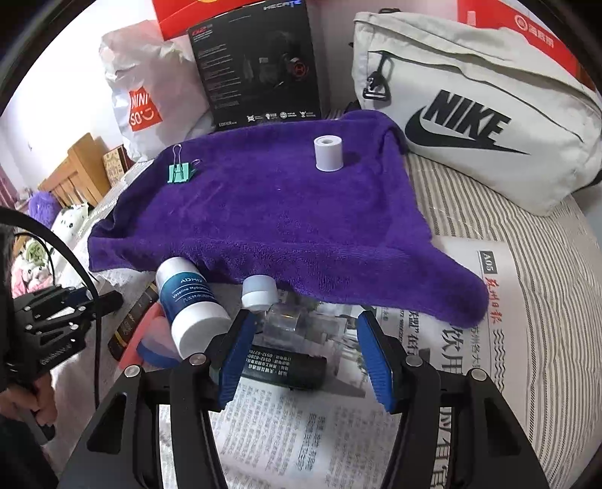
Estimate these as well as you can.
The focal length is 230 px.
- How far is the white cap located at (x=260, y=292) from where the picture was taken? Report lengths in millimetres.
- I'd say 135 millimetres.
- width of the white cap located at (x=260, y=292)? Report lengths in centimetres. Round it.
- Probably around 2 centimetres.
